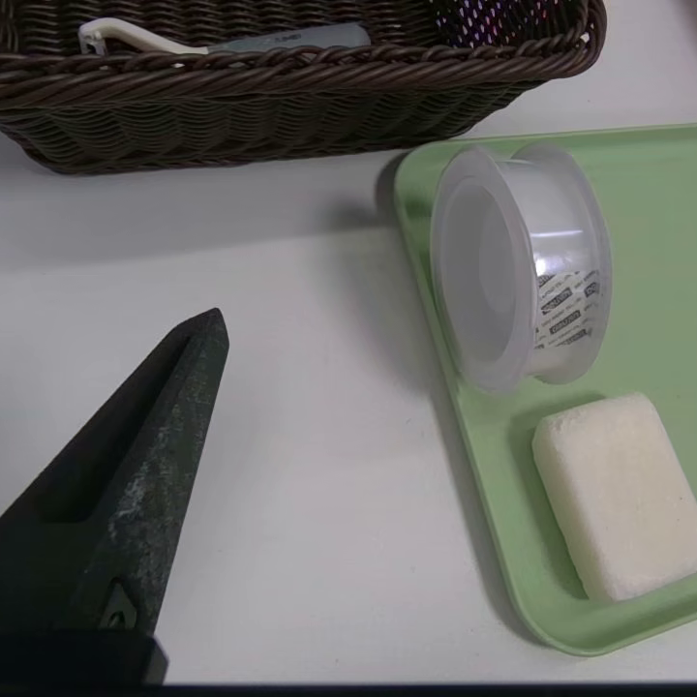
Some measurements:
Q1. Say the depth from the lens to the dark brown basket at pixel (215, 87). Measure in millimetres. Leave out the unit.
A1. 230

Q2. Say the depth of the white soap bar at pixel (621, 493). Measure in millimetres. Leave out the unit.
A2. 276

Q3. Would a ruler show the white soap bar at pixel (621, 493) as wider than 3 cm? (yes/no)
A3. yes

